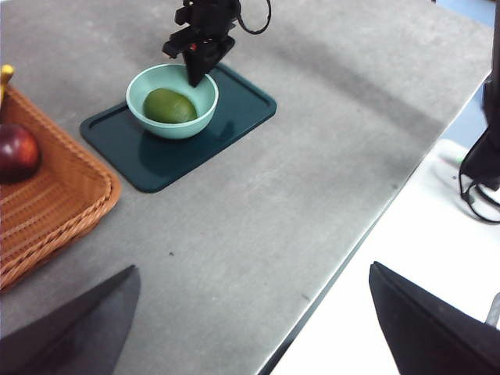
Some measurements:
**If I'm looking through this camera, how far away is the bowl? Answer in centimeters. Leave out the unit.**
48.5

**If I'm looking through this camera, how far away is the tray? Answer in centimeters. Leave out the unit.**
55.1

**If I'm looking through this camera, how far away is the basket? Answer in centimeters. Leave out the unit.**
42.5

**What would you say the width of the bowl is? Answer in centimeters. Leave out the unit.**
12.2

